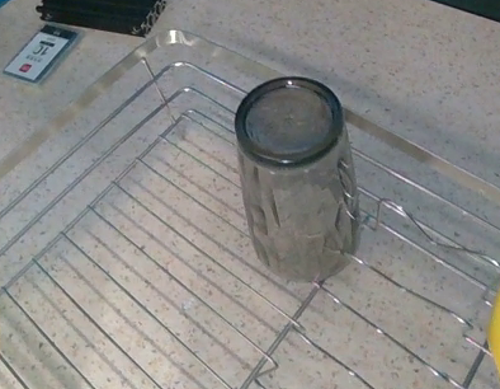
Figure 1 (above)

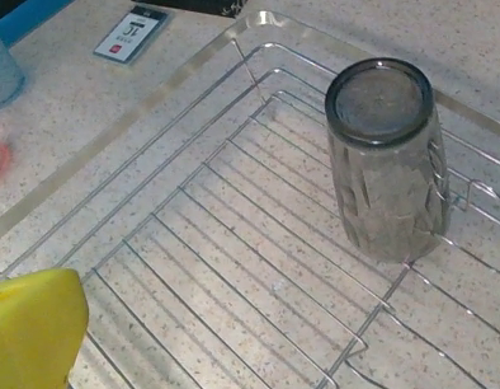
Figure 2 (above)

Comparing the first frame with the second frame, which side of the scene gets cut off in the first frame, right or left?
Left.

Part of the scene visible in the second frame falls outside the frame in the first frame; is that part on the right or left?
Left.

